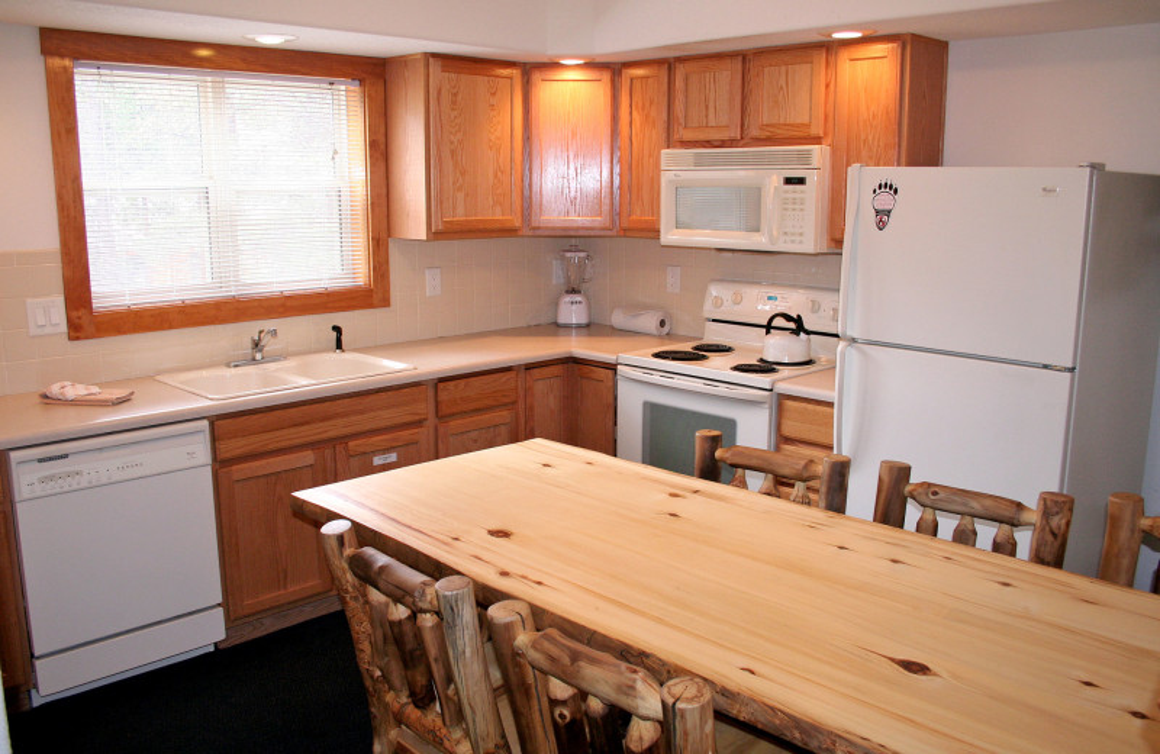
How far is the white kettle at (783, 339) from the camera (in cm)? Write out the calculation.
Opposite edges: (785, 312), (785, 365)
Real size ~ 20.8 cm
Apparent size = 365 - 312 = 53 px
Focal length ~ 1010 px
Distance = focal length * real size / apparent size = 1010 * 20.8 / 53 = 396.4 cm
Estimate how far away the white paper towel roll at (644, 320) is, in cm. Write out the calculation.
Opposite edges: (610, 316), (670, 324)
Real size ~ 28.3 cm
Apparent size = sqrt((670 - 610)**2 + (324 - 316)**2) = 61 px
Distance = focal length * real size / apparent size = 1010 * 28.3 / 61 = 468.6 cm
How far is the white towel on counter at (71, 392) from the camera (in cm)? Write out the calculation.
Opposite edges: (46, 388), (100, 393)
Real size ~ 17.5 cm
Apparent size = sqrt((100 - 46)**2 + (393 - 388)**2) = 54 px
Distance = focal length * real size / apparent size = 1010 * 17.5 / 54 = 327.3 cm
